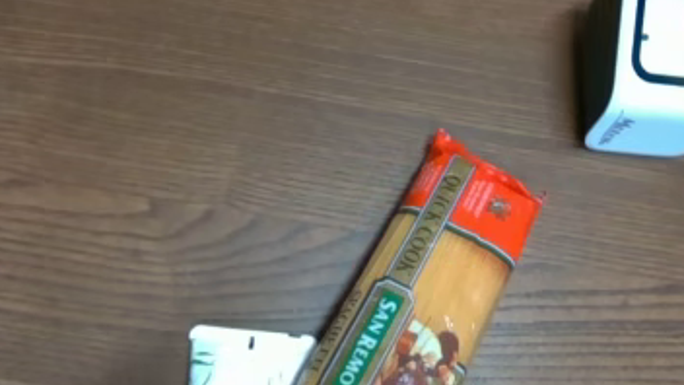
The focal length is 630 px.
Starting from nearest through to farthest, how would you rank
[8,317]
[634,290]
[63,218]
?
[8,317] → [63,218] → [634,290]

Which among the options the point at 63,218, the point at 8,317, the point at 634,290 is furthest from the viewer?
the point at 634,290

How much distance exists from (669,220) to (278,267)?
28.2 centimetres

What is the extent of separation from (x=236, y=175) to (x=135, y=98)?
8.6 cm

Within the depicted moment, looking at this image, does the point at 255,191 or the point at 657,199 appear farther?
the point at 657,199

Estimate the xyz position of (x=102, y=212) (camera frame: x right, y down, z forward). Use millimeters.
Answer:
(-151, 14, 402)

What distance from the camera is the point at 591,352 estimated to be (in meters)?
0.407

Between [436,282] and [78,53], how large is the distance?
0.284 meters

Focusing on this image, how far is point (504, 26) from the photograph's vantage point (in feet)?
1.594

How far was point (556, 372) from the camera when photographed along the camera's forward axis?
400mm

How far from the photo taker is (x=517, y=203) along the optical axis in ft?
1.323

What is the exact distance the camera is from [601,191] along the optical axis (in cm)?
44.9

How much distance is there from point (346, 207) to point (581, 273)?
168mm

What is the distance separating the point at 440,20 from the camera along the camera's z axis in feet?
1.576

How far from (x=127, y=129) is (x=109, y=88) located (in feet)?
0.105

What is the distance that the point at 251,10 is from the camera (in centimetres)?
46.4

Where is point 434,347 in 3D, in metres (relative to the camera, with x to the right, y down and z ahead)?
(0.051, 0.086, 0.343)

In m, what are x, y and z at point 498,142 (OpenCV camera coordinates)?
(0.112, -0.035, 0.452)

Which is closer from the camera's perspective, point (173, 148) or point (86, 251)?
point (86, 251)

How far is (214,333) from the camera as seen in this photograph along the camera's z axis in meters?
0.375

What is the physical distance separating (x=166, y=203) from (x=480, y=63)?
246 mm

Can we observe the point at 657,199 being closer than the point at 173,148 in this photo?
No

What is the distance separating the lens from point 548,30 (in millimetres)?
490
